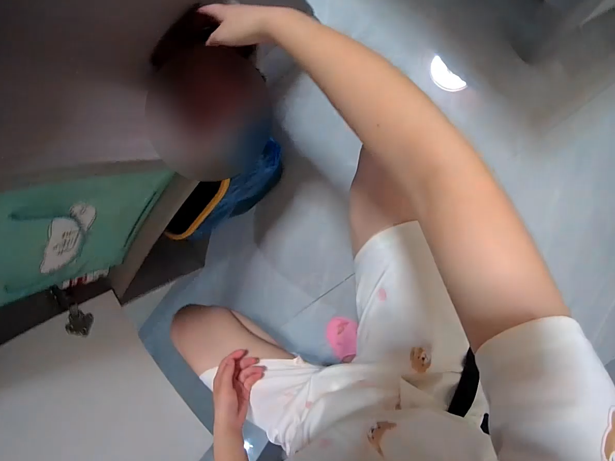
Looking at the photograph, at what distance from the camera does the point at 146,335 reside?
0.848 m

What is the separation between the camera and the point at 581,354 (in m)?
0.099

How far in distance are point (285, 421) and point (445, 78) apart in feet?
2.237

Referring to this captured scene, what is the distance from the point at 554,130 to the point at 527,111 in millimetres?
68

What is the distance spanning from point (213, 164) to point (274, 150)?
0.239m

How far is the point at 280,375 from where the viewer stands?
0.496 m

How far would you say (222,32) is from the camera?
26.9 cm

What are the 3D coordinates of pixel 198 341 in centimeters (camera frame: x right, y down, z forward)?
(-21.2, 20.1, 54.9)

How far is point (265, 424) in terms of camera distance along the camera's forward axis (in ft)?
1.514

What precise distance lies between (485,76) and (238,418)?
2.454 ft

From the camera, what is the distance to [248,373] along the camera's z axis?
481mm

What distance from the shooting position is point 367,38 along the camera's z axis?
0.553 metres

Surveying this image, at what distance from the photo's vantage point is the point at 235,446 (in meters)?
0.380

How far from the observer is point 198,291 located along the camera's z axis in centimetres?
82.6

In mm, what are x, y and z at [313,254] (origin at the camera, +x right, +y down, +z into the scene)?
(13, 54, 706)

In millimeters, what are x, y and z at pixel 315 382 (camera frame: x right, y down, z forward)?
(6, 224, 432)
